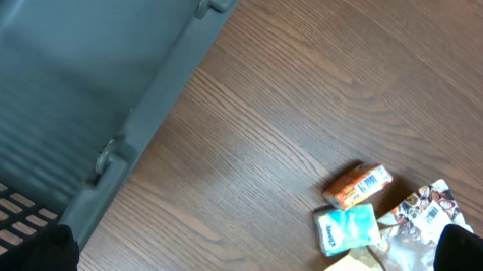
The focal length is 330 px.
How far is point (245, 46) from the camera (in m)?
0.453
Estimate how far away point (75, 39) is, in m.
0.408
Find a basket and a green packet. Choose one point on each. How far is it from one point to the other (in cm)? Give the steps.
Basket: pixel (65, 30), depth ≈ 40.7 cm
Green packet: pixel (347, 227), depth ≈ 42.5 cm
Difference across the image ≈ 43.4 cm
Depth difference = 42.5 − 40.7 = 1.8 cm
Distance = √(difference across the image² + depth difference²) = √(43.4² + 1.8²) = 43.4 cm
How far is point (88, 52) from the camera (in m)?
0.409
